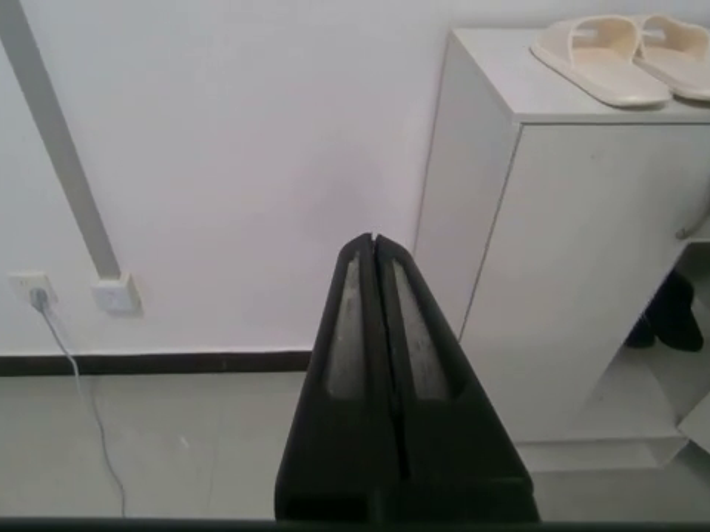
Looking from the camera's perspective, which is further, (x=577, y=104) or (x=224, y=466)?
(x=224, y=466)

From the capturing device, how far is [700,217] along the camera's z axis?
61.6 centimetres

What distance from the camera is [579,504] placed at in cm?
109.7

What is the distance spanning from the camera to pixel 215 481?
3.502ft

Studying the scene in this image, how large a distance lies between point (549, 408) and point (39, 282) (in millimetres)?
1079

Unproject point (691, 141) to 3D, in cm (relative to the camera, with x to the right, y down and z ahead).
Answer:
(37.1, -13.8, 54.7)

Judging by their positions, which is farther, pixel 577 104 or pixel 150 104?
pixel 150 104

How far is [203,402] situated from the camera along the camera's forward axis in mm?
1192

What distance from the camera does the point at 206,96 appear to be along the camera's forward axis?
78.0cm

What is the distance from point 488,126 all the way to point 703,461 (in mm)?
1111

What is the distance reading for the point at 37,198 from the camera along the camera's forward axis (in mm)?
878

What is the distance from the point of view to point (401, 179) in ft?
2.998

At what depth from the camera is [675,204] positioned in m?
0.606

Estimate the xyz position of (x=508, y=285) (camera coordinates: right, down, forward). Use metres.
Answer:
(0.210, 0.027, 0.673)

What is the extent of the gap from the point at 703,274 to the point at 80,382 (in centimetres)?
145.2

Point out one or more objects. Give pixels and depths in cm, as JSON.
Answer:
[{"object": "cabinet", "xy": [573, 222], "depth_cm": 60.7}]

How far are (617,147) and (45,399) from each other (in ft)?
4.339
